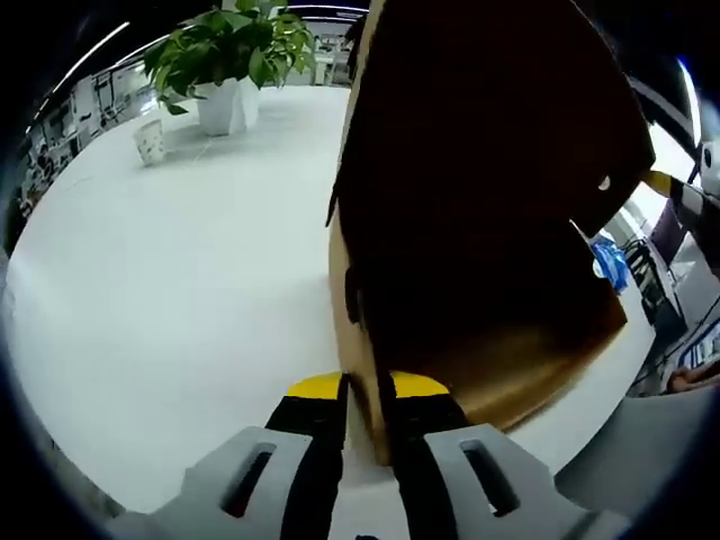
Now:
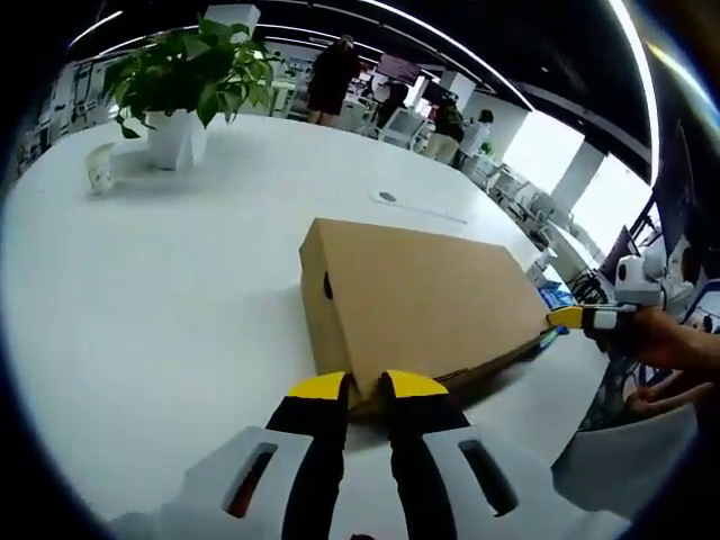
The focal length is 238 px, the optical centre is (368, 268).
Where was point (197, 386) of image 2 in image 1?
[261, 310]
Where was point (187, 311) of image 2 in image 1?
[254, 243]
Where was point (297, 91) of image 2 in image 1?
[336, 64]
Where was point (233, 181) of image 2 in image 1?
[290, 138]
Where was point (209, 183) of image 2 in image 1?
[267, 142]
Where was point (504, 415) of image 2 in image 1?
hidden
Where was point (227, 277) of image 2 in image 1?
[294, 213]
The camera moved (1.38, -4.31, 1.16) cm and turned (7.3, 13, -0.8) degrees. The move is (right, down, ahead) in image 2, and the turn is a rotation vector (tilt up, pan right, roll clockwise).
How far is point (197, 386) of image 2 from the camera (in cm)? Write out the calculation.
Same point in image 1: (261, 310)
Lens distortion: too large to triangulate
Depth by eye ≈ 14.1 cm
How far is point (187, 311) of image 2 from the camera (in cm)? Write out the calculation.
Same point in image 1: (254, 243)
Lens distortion: too large to triangulate
Depth by eye ≈ 18.2 cm
